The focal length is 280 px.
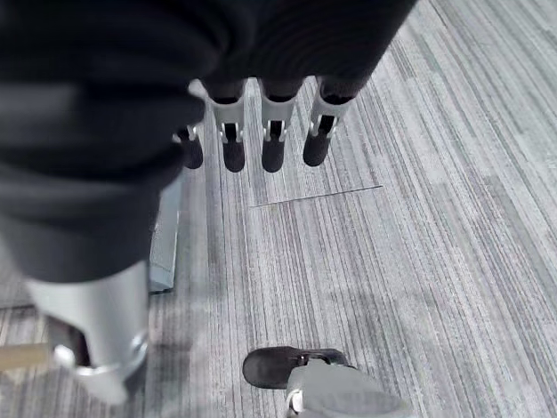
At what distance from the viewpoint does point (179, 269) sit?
1.576ft

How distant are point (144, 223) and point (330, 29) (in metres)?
0.078

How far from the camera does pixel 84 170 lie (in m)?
0.073

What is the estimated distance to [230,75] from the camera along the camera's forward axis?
7.3 centimetres

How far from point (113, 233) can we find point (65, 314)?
0.043 m

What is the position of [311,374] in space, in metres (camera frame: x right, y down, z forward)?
(0.031, 0.152, 0.247)

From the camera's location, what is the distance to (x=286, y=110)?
0.423 ft

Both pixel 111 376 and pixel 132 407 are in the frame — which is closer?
pixel 111 376

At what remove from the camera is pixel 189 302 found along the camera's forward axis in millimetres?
460

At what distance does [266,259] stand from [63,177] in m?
0.423

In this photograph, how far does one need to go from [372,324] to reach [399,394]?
0.101 metres

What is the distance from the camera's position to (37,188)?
71mm

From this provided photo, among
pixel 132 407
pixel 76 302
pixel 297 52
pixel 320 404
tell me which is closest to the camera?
pixel 297 52

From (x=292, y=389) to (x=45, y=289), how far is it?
0.665 feet

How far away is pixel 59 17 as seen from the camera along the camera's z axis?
0.074 metres

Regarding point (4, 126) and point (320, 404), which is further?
point (320, 404)

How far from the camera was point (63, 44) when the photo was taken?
0.077m

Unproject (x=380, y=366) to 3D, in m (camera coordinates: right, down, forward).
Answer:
(0.154, 0.239, 0.411)

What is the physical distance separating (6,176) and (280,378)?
0.441m

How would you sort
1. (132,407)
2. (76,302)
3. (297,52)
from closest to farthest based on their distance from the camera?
1. (297,52)
2. (76,302)
3. (132,407)

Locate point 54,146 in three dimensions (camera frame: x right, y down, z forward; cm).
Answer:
(-6.8, -1.9, 8.5)

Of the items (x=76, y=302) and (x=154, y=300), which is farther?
(x=154, y=300)

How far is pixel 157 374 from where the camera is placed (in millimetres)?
423
